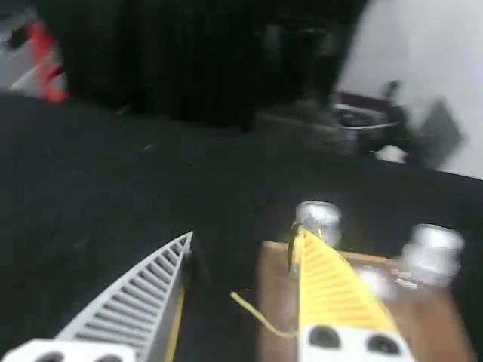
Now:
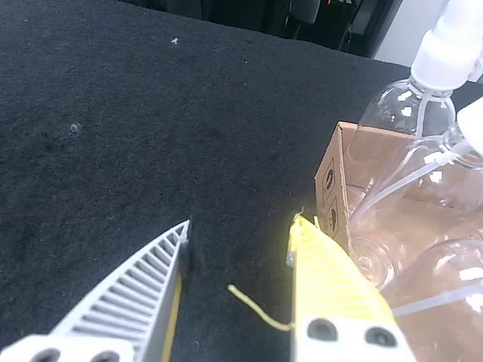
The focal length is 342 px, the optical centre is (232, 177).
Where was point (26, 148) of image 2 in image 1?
[47, 251]
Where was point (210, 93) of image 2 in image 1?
[187, 181]
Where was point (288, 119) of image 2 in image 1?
[248, 203]
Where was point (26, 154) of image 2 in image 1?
[47, 256]
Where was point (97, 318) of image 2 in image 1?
on the gripper
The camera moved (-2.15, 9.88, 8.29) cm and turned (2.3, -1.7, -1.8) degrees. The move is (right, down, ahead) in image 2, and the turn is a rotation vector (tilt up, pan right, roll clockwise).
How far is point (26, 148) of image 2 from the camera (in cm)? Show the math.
Match in image 1: (47, 251)
Lens distortion: small
Without the rotation = (47, 251) rotated by (-2.3, 1.7, 1.8) degrees = (56, 259)
Disparity in y = 259 - 148 = 111 px
Pixels from centre = 259 - 177 = 82 px
Depth = (focal length * move down - pixels from centre * move ahead) / disparity = (342 * 9.88 - 82 * 8.29) / 111 = (3378.96 - 679.78) / 111 = 2699.18 / 111 = 24.3 cm
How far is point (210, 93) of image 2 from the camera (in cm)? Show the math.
Match in image 1: (187, 181)
Lens distortion: small
Without the rotation = (187, 181) rotated by (-2.3, 1.7, 1.8) degrees = (197, 193)
Disparity in y = 193 - 93 = 100 px
Pixels from centre = 193 - 177 = 16 px
Depth = (focal length * move down - pixels from centre * move ahead) / disparity = (342 * 9.88 - 16 * 8.29) / 100 = (3378.96 - 132.64) / 100 = 3246.32 / 100 = 32.5 cm
